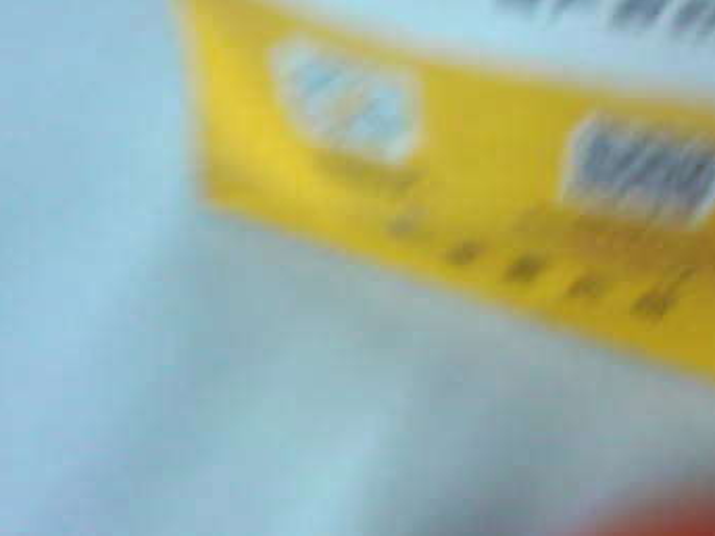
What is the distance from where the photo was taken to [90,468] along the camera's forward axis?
201 mm

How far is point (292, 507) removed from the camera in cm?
19.4

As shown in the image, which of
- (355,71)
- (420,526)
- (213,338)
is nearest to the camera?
(355,71)

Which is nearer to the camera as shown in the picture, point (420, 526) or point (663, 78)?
point (663, 78)

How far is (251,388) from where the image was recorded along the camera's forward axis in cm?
20.7

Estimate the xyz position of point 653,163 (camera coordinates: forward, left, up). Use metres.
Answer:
(0.118, -0.038, 0.013)

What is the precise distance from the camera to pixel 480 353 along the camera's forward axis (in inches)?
8.16

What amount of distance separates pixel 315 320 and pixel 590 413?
0.06 m

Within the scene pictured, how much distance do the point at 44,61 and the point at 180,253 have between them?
0.243ft

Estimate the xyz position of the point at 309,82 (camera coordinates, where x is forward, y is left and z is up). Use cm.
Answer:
(13.4, 0.7, 2.6)

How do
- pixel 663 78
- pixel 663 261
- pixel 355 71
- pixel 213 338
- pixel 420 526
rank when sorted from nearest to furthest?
pixel 663 78 → pixel 355 71 → pixel 663 261 → pixel 420 526 → pixel 213 338

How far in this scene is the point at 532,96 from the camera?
114mm

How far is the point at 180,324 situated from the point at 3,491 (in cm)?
4.8

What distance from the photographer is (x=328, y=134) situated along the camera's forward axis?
0.471 feet

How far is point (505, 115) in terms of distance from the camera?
12.0cm

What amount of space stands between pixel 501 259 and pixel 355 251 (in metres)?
0.04

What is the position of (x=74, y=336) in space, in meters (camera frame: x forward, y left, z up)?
(0.216, 0.063, -0.015)

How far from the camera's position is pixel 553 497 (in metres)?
0.19

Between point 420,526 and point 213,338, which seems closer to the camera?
point 420,526

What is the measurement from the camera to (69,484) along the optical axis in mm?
200

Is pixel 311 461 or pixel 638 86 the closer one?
pixel 638 86

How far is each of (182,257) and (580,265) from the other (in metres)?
0.10

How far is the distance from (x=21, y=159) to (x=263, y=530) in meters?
0.11
